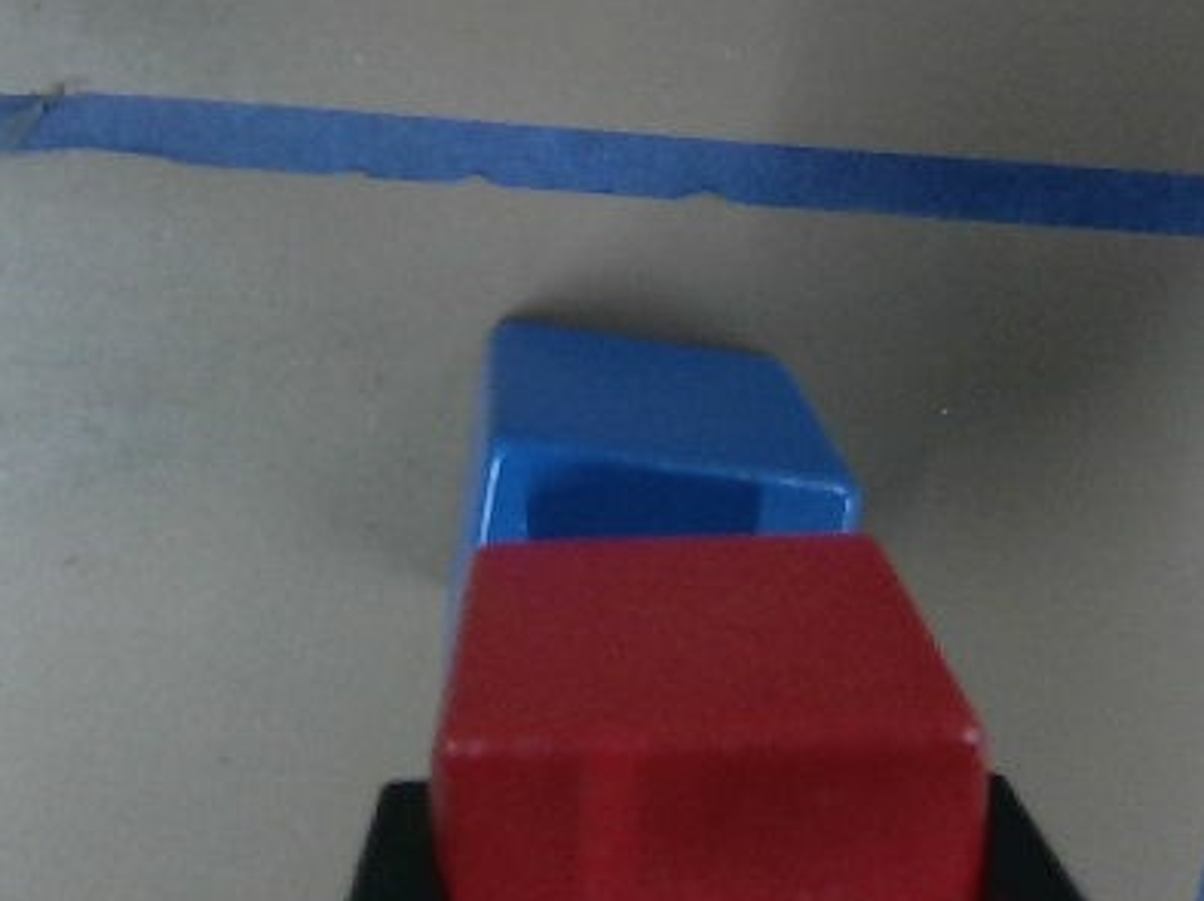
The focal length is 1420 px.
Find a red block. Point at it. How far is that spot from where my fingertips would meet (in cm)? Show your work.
Where the fingertips would meet: pixel (693, 863), depth: about 16.0 cm
Red block: pixel (712, 776), depth: about 12.3 cm
Forward = object depth - fingertip depth = 12.3 - 16.0 = -3.7 cm
Right of the fingertips: about -0.1 cm
Down from the fingertips: about -2.1 cm
Total distance = sqrt(forward^2 + right^2 + down^2) = sqrt((-3.7)^2 + (-0.1)^2 + (-2.1)^2) = 4.3 cm
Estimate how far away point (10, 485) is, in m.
0.229
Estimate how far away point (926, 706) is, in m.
0.127
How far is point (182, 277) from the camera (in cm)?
22.0
